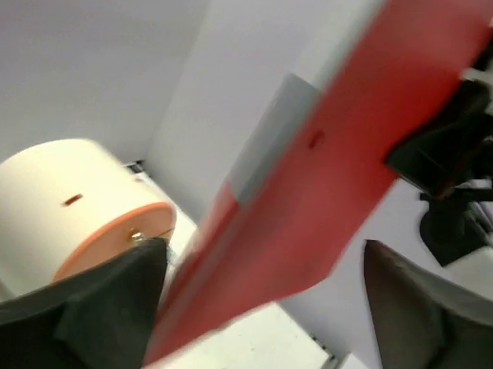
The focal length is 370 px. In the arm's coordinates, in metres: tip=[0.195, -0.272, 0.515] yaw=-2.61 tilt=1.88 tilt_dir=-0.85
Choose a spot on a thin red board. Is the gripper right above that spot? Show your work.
Thin red board: at (259, 253)
Going straight down, the gripper lands: below the picture
Gap right in the picture ≈ 0.014 m
Gap up in the picture ≈ 0.044 m
Picture right, in the arm's axes = (cos(yaw), sin(yaw)) = (cos(-2.61), sin(-2.61)) = (-0.862, -0.507)
Picture up, in the arm's axes = (-sin(yaw), cos(yaw)) = (0.507, -0.862)
Move = gap right · picture right + gap up · picture up = 0.014 · (-0.862, -0.507) + 0.044 · (0.507, -0.862) = (0.010, -0.045) m
New position = tip + move = (0.195, -0.272) + (0.010, -0.045) = (0.205, -0.317) m
Distance to move = √(0.010² + (-0.045)²) = 0.046 m
Lined up (within 0.02 m)? 0.046 ≥ 0.02, so no
